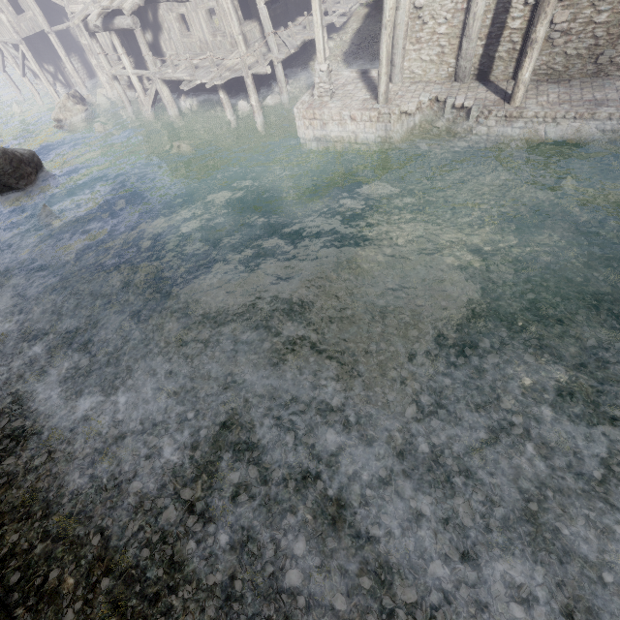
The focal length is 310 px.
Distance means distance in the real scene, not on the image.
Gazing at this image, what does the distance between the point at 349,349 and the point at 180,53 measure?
69.0ft

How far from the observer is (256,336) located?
27.1 ft

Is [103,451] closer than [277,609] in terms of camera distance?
No

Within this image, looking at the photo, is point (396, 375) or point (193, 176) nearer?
point (396, 375)

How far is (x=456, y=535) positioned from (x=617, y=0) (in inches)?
627

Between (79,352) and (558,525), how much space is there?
37.2ft

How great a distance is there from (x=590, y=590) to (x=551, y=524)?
30.6 inches

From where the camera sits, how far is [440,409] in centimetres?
622

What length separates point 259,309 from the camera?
8867 mm

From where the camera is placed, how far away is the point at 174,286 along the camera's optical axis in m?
10.1

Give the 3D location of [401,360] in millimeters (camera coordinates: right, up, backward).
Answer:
(2088, -1160, -7070)

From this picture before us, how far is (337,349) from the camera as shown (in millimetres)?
7586

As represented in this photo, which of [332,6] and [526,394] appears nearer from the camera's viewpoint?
[526,394]

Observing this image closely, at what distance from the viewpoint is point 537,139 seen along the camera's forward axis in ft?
35.7

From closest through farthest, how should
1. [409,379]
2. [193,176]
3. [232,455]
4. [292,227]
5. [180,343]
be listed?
[232,455] < [409,379] < [180,343] < [292,227] < [193,176]

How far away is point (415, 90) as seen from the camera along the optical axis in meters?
12.7

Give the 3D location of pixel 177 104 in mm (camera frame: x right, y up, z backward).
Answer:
(-8578, 13354, -20109)

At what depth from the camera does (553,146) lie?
1091cm

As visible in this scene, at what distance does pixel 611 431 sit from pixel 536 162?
9153 mm

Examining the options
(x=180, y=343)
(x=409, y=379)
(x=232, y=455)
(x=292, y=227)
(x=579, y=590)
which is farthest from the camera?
(x=292, y=227)

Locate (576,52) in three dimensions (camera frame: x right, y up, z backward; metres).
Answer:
(9.39, 9.05, -10.91)

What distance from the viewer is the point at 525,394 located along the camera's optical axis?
623 centimetres

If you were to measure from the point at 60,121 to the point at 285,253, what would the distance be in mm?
23167
